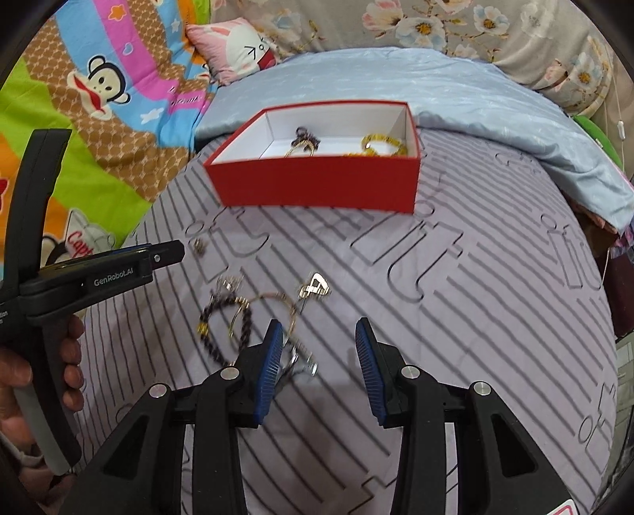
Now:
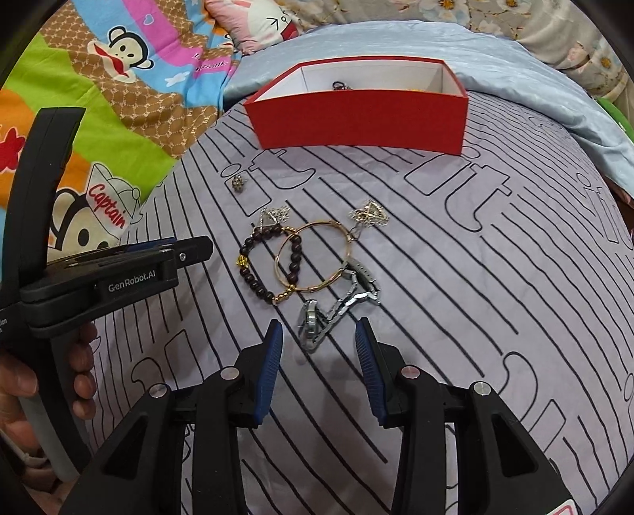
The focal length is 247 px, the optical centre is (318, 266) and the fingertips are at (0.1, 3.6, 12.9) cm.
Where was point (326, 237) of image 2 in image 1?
[274, 308]
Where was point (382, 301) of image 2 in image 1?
[319, 372]
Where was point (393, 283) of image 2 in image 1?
[329, 356]
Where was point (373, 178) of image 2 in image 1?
[320, 247]
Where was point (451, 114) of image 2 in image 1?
[402, 176]
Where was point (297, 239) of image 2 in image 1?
[248, 311]
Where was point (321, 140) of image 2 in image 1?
[278, 200]
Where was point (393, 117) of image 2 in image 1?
[343, 180]
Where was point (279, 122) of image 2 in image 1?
[238, 184]
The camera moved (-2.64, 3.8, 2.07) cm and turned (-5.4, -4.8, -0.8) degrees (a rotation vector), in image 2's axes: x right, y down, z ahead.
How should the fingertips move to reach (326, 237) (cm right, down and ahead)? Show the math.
In image 1: (274, 308)
Lens distortion: small
Without the rotation = (274, 308) rotated by (5.4, 4.8, 0.8) degrees = (295, 284)
Parallax in y = 284 - 237 = 47 px
Pixels from centre = 284 - 266 = 18 px
Depth = (focal length · move down - pixels from centre · move ahead) / parallax = (247 · 3.8 - 18 · 2.07) / 47 = (938.6 - 37.26) / 47 = 901.34 / 47 = 19.2 cm
Right of the camera = (x - centre x) · depth / focal length = (326 - 318) · 19.2 / 247 = 0.6 cm
Down from the camera = (y - centre y) · depth / focal length = (237 - 266) · 19.2 / 247 = -2.3 cm
Offset = (right, down, depth) - fingertips = (0.6, -2.3, 19.2) - (0.1, 3.6, 12.9) = (0.5, -5.9, 6.3) cm
Between the fingers? no
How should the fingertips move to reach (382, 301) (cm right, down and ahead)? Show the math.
In image 1: (319, 372)
Lens distortion: too large to triangulate
Depth by eye ≈ 15.1 cm
Right of the camera ≈ 4.1 cm
Down from the camera ≈ 2.2 cm
Offset = (right, down, depth) - fingertips = (4.1, 2.2, 15.1) - (0.1, 3.6, 12.9) = (4.0, -1.4, 2.2) cm
Between the fingers? no
